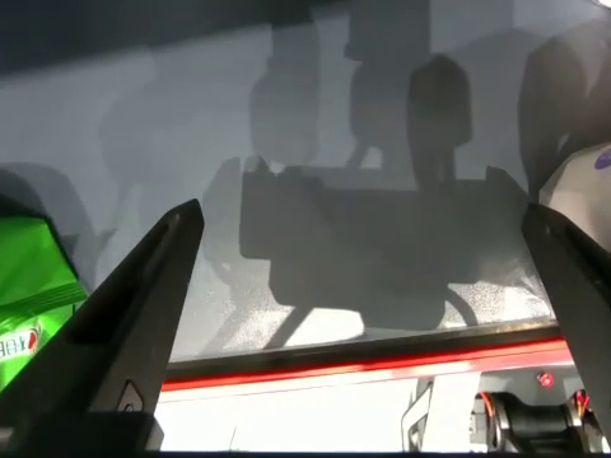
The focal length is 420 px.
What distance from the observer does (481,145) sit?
6.43 inches

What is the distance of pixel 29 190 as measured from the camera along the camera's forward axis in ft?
0.649

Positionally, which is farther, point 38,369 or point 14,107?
point 14,107

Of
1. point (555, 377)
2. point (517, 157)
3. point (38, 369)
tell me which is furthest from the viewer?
point (555, 377)

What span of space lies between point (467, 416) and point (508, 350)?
0.679m

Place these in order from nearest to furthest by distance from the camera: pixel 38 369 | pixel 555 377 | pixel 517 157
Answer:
1. pixel 38 369
2. pixel 517 157
3. pixel 555 377

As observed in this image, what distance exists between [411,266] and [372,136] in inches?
2.19

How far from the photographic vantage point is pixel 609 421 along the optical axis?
8.3cm

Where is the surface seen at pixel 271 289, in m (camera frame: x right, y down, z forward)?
(-0.014, 0.026, 0.180)

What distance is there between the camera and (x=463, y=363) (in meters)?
0.167

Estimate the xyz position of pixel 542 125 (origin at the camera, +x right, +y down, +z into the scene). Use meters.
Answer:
(0.094, -0.041, 0.160)

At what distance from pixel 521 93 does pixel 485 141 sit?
2.3 centimetres

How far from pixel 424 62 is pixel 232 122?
8.2cm

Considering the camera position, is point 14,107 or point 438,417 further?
point 438,417

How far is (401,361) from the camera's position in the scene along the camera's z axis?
6.70 inches

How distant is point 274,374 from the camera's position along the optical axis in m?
0.179

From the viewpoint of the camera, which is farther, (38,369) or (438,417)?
(438,417)

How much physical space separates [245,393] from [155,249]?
0.102m

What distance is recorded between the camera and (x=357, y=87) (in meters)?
0.170

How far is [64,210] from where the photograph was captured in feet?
0.639

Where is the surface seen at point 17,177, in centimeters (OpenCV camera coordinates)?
(-13.0, -2.3, 19.9)

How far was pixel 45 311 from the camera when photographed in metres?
0.172
